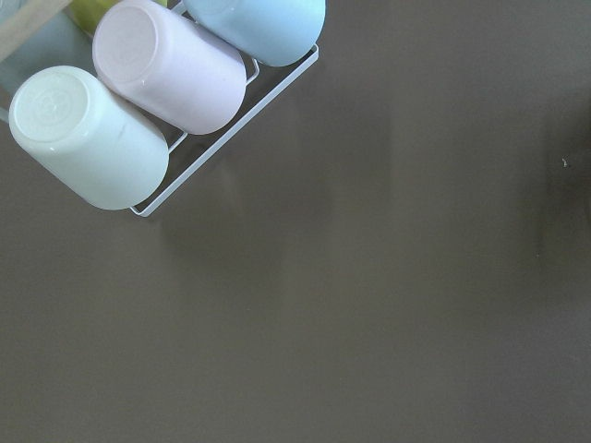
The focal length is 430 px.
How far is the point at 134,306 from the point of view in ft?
1.25

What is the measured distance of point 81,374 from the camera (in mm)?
376

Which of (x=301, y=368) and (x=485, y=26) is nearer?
(x=301, y=368)

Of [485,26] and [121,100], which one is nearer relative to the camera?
[121,100]

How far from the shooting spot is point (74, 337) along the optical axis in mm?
381

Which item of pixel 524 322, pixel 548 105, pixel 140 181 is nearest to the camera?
pixel 140 181

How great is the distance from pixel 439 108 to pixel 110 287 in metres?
0.34

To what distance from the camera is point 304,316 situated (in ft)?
1.23

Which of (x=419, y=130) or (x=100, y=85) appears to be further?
(x=419, y=130)

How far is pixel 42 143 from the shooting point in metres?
0.24

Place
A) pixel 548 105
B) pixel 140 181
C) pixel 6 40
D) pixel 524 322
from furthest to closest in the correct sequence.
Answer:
1. pixel 548 105
2. pixel 524 322
3. pixel 140 181
4. pixel 6 40

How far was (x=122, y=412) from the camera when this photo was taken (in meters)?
0.37

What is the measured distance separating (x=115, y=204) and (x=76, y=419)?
0.21 meters

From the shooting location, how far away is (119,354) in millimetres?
377

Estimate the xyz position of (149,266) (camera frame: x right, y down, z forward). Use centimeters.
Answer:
(-13.2, 3.8, 38.7)

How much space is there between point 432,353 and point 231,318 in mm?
176

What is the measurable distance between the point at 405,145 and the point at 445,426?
9.66 inches

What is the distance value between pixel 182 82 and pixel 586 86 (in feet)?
1.19

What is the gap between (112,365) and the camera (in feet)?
1.24

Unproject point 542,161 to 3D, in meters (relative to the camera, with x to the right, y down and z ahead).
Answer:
(0.222, -0.056, 0.386)

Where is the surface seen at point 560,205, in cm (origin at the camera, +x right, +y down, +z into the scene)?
(23.4, -1.7, 38.0)

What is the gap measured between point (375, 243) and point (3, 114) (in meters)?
0.29

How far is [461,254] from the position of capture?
37.7cm
